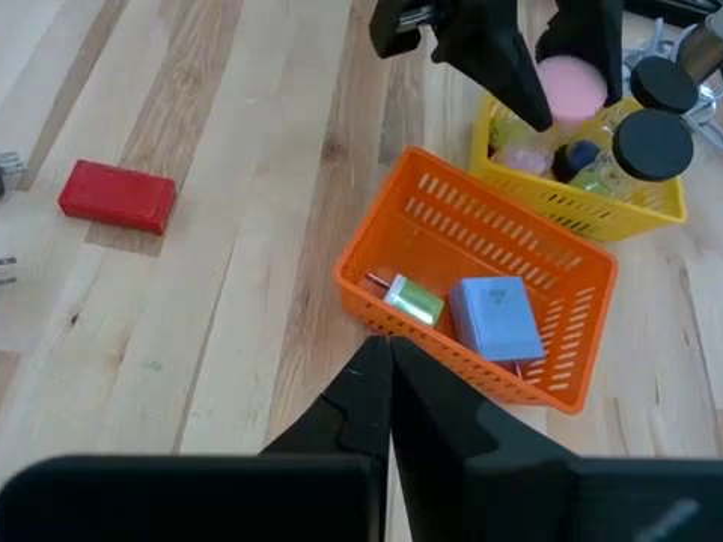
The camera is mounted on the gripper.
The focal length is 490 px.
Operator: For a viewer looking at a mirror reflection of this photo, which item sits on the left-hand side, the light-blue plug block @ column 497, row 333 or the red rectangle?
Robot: The light-blue plug block.
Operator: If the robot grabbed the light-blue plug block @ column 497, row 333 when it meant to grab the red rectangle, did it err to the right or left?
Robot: Right.
